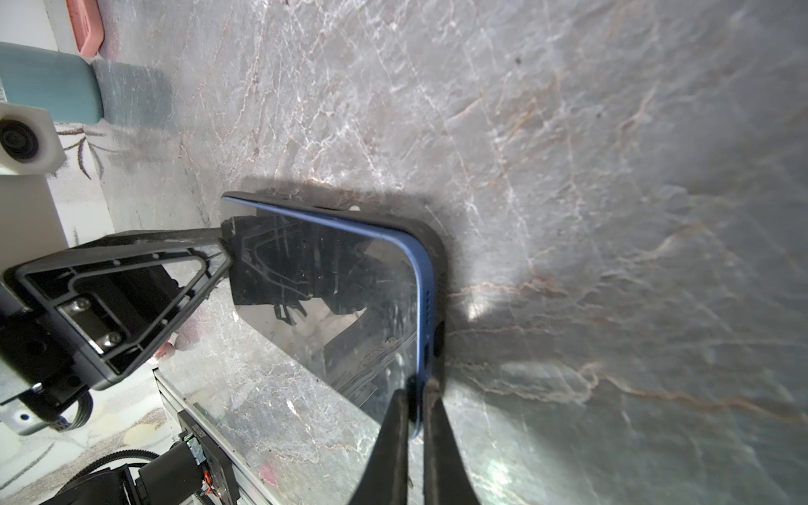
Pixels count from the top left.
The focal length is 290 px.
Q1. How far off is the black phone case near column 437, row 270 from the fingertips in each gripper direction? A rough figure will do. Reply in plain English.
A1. To bring the fingertips to the black phone case near column 437, row 270, the gripper must move 1 cm right, 3 cm up and 2 cm forward.

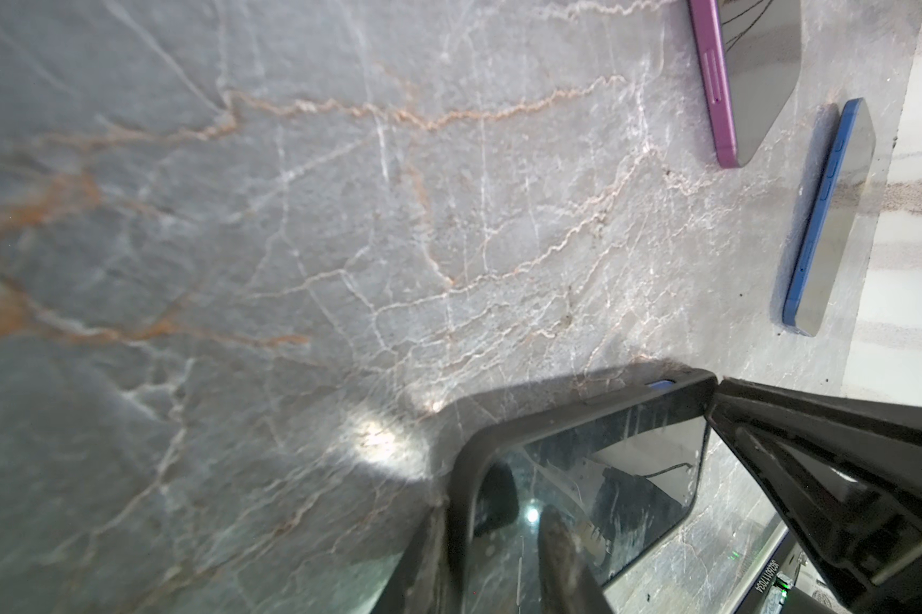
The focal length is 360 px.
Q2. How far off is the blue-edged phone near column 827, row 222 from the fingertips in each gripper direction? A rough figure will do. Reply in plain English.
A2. To bring the fingertips to the blue-edged phone near column 827, row 222, the gripper must move 23 cm right, 3 cm up and 18 cm forward.

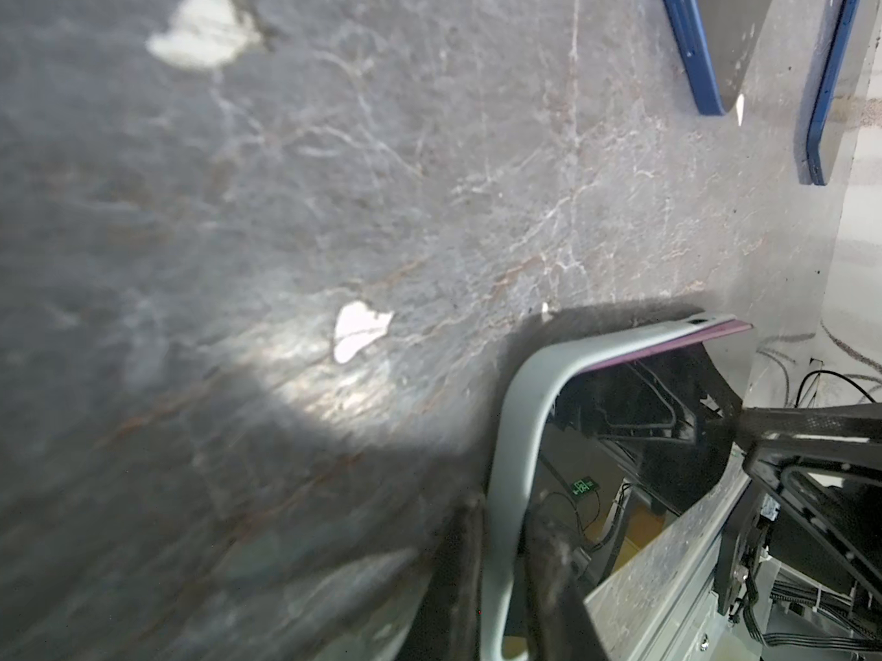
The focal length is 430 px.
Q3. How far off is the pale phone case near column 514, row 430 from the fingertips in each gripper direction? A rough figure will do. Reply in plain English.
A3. To bring the fingertips to the pale phone case near column 514, row 430, the gripper must move 1 cm right, 2 cm up and 1 cm forward.

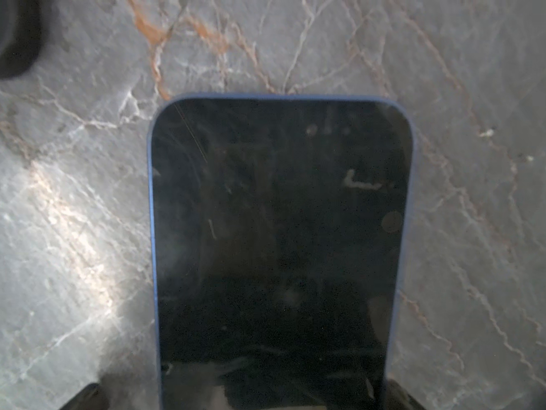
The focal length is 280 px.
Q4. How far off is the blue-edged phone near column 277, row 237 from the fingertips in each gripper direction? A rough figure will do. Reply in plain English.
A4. To bring the fingertips to the blue-edged phone, the gripper must move 1 cm right, 5 cm up and 1 cm forward.

